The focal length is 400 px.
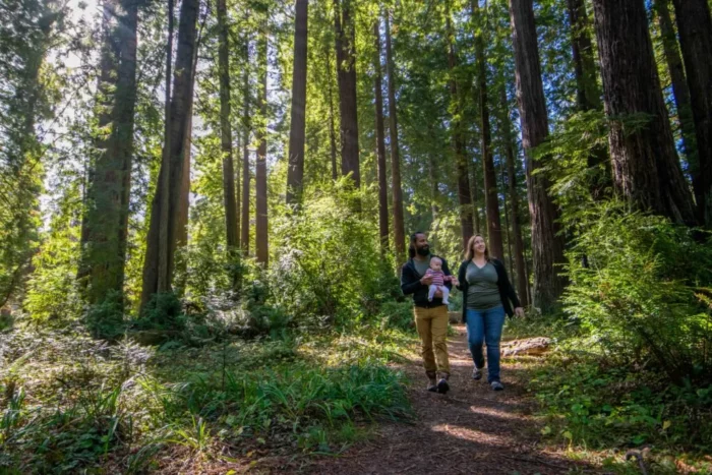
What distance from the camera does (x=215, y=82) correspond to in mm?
12172

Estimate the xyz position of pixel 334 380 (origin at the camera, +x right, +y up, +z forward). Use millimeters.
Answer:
(-237, -1556, 4387)

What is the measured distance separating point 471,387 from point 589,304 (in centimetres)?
180

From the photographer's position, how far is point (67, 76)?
1047cm

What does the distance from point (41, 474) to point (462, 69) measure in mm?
14335

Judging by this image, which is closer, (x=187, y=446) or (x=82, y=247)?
(x=187, y=446)

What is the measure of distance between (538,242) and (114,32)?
11660 mm

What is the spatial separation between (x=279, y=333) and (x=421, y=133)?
13345mm

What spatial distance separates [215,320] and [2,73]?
6.15m

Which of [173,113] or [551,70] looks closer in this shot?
[173,113]

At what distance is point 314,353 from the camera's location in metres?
6.83

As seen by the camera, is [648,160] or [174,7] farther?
[174,7]

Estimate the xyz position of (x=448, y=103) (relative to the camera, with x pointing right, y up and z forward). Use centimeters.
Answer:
(412, 601, 1811)

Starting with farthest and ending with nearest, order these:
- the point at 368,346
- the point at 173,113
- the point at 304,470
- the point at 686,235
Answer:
the point at 173,113, the point at 368,346, the point at 686,235, the point at 304,470

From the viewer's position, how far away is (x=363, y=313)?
10109 mm

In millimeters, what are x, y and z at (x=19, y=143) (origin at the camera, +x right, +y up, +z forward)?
(-6517, 1814, 7840)

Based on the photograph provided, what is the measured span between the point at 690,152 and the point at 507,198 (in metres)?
9.01

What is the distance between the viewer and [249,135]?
13.4m

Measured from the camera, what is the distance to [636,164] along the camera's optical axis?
18.5 feet

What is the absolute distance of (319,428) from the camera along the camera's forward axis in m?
3.45

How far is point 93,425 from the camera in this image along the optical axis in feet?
10.9

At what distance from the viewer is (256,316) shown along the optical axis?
8.56 m

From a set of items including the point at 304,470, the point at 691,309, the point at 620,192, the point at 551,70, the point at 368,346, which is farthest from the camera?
the point at 551,70
